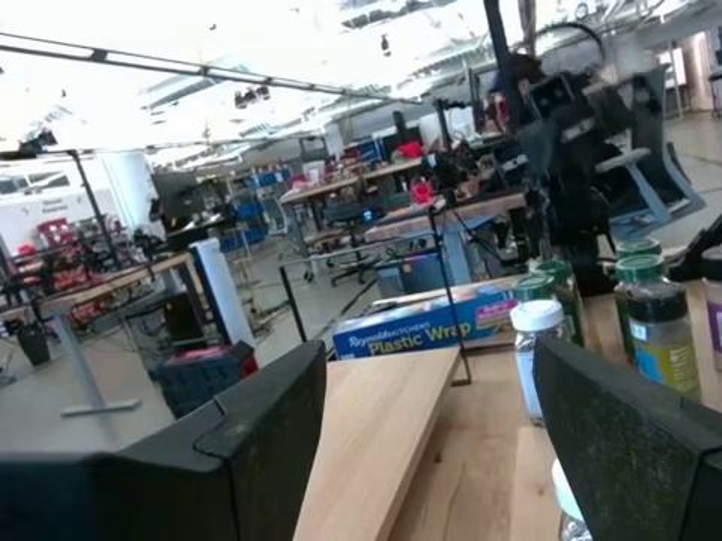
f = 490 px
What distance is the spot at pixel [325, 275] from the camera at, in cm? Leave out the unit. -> 497.6
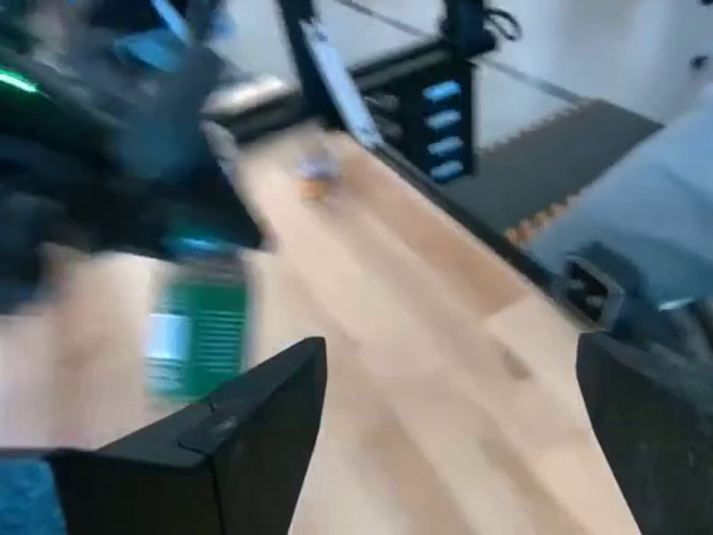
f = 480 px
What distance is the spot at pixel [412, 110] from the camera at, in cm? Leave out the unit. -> 67.2
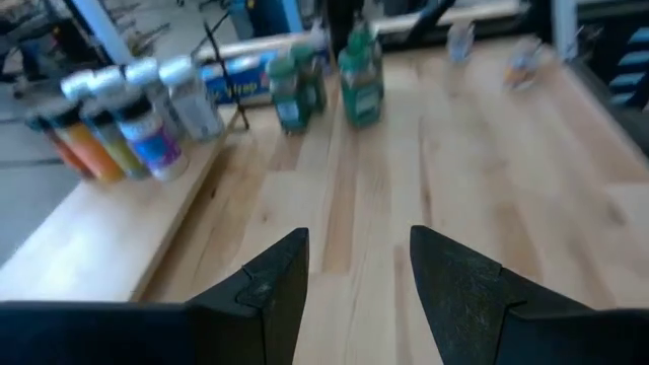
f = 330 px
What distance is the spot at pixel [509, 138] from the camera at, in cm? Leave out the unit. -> 42.1
